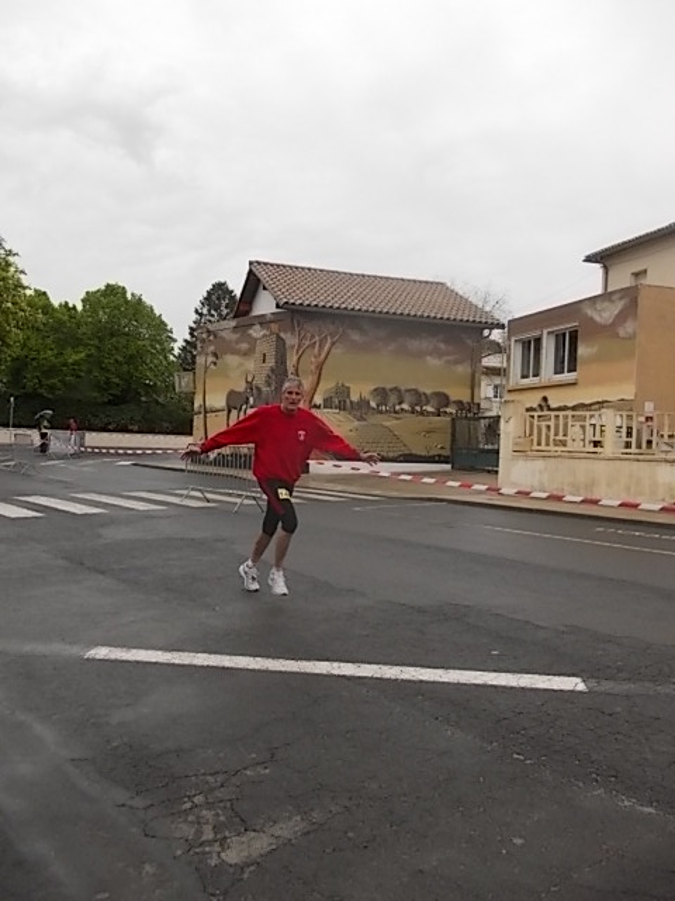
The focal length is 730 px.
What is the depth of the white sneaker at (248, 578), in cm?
575.0
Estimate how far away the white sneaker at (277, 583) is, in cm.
565.0
